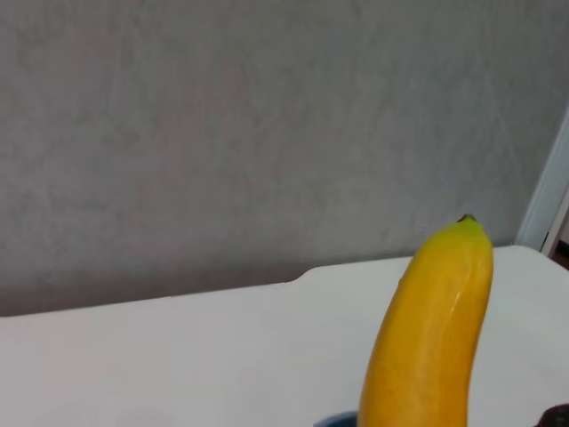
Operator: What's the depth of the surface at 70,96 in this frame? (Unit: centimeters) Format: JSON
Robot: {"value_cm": 48.0}
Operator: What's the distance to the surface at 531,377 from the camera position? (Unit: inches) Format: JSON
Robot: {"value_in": 21.3}
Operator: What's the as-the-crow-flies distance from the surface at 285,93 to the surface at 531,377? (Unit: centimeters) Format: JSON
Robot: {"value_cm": 37.5}
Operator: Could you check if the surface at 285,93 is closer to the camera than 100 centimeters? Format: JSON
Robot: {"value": true}
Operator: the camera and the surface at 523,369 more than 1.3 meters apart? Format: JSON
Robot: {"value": false}
